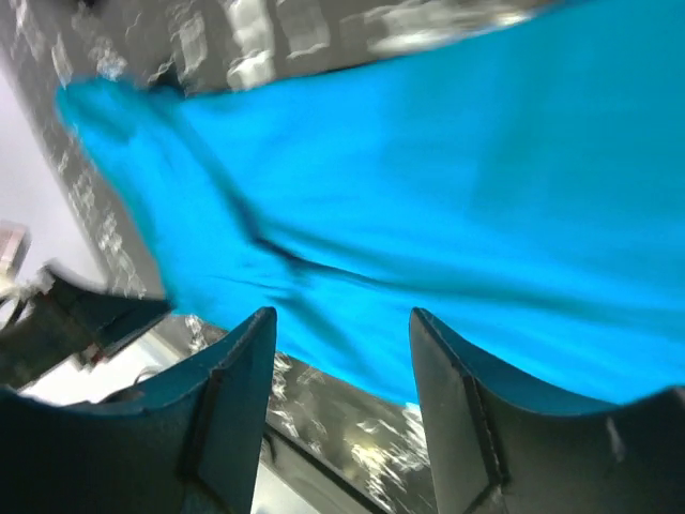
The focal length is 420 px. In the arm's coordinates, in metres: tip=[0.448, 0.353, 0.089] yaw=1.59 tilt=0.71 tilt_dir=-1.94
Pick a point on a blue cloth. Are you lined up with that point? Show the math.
Blue cloth: pixel (428, 182)
Where the gripper would land if it went straight down: (441, 230)
Offset right in the picture ≈ -0.009 m
Offset up in the picture ≈ 0.022 m
Picture right, in the arm's axes = (cos(yaw), sin(yaw)) = (cos(1.59), sin(1.59)) = (-0.019, 1.000)
Picture up, in the arm's axes = (-sin(yaw), cos(yaw)) = (-1.000, -0.019)
Move = offset right × picture right + offset up × picture up = -0.009 × (-0.019, 1.000) + 0.022 × (-1.000, -0.019) = (-0.022, -0.009) m
Target = tip + move = (0.448, 0.353) + (-0.022, -0.009) = (0.426, 0.344) m
Length of the move = √((-0.022)² + (-0.009)²) = 0.024 m
Lined up (within 0.02 m)? 0.024 ≥ 0.02, so no
